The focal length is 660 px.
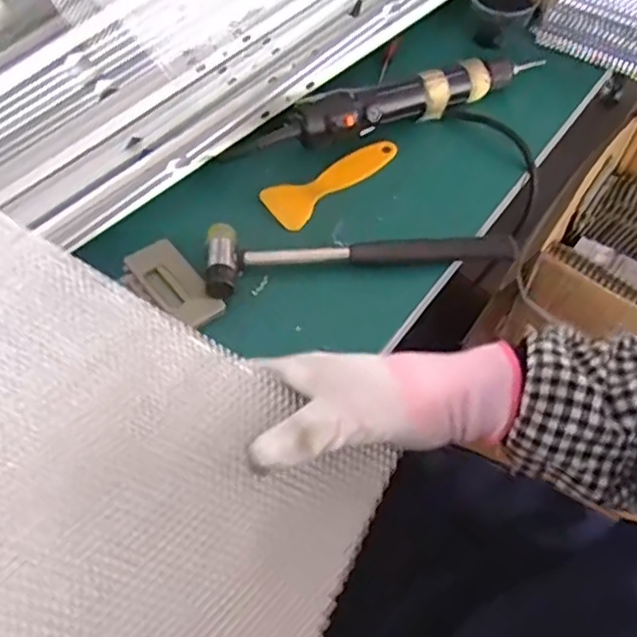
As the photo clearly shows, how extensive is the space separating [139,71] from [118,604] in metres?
0.410

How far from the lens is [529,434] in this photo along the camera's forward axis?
36.2 cm

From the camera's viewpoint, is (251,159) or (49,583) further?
(251,159)

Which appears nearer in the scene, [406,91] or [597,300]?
[406,91]

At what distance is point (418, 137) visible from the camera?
0.607 metres

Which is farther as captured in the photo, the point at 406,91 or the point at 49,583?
the point at 406,91

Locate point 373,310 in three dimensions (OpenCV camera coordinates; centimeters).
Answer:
(4.5, -0.7, 53.8)

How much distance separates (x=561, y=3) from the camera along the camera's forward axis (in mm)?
596

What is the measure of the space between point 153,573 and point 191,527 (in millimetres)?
30

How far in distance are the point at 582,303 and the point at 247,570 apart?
1.488ft

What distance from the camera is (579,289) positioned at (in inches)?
25.95

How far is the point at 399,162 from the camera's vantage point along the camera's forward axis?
59.6 centimetres

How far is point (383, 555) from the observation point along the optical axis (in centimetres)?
48.5

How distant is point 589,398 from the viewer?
0.350m

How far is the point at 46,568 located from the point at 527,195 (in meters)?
0.464

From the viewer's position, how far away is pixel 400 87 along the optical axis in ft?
1.874

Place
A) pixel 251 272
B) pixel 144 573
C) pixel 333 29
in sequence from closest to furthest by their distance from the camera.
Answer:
pixel 144 573 < pixel 251 272 < pixel 333 29

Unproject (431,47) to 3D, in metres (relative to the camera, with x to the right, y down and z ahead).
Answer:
(0.106, -0.255, 0.622)

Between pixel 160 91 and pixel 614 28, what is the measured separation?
1.322 feet

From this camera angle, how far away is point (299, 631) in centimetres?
37.2

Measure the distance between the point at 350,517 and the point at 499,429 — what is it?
10.2cm

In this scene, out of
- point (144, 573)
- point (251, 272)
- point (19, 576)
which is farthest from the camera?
point (251, 272)

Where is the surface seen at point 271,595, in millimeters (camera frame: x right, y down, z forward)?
(-27, 158, 374)
